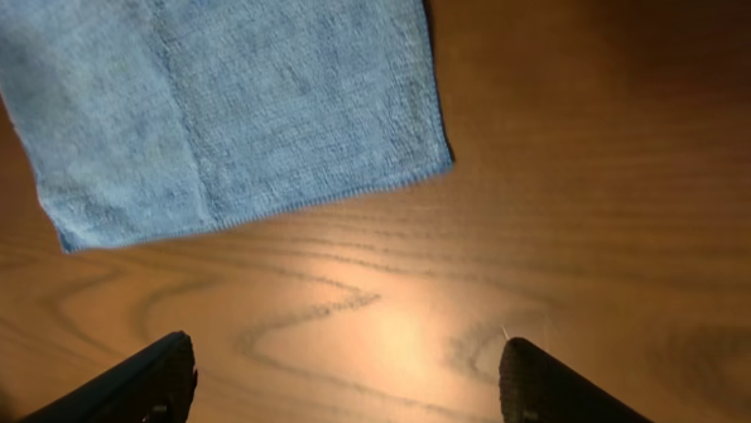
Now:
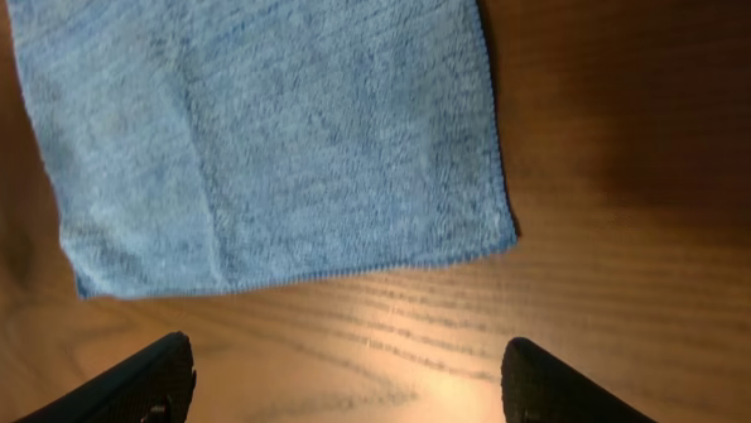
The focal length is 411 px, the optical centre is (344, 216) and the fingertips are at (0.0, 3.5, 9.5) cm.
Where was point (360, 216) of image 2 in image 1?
[328, 153]
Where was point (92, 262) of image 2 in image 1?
[76, 217]
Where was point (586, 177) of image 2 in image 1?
[501, 110]
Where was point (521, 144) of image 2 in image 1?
[453, 89]
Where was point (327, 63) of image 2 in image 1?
[294, 24]
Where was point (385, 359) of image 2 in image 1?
[353, 271]
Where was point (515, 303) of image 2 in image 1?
[452, 214]
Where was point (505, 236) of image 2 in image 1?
[443, 160]
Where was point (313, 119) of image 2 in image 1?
[284, 73]
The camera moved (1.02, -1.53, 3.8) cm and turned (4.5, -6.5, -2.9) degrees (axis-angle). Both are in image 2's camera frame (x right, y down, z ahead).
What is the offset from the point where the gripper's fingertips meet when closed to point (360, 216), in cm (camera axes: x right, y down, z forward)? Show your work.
Same point in image 1: (328, 153)
Lens distortion: small
Without the rotation = (328, 153) rotated by (-4.5, 6.5, 2.9) degrees = (377, 186)
Shift in y = 186 - 216 = -30 px
Pixels from centre = 186 - 216 = -30 px
Depth = (focal length * move down - pixels from centre * move ahead) / shift = (411 * (-1.53) - (-30) * 3.8) / (-30) = (-628.83 - (-114)) / (-30) = -514.83 / (-30) = 17.2 cm
Right of the camera = (x - centre x) * depth / focal length = (360 - 344) * 17.2 / 411 = 0.7 cm
Down from the camera = (y - centre y) * depth / focal length = (216 - 216) * 17.2 / 411 = 0.0 cm
Offset = (right, down, depth) - fingertips = (0.7, 0.0, 17.2) - (0.0, 3.5, 9.5) = (0.7, -3.5, 7.7) cm
Between the fingers? no
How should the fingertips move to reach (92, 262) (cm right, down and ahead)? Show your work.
Same point in image 1: (76, 217)
Lens distortion: small
Without the rotation = (76, 217) rotated by (-4.5, 6.5, 2.9) degrees = (137, 237)
Shift in x = 137 - 92 = 45 px
Pixels from centre = 137 - 344 = -207 px
Depth = (focal length * move right - pixels from centre * move ahead) / shift = (411 * 1.02 - (-207) * 3.8) / 45 = (419.22 - (-786.6)) / 45 = 1205.82 / 45 = 26.8 cm
Right of the camera: about -16.6 cm
Down from the camera: about 3.0 cm
Offset = (right, down, depth) - fingertips = (-16.6, 3.0, 26.8) - (0.0, 3.5, 9.5) = (-16.6, -0.5, 17.3) cm
Between the fingers? no
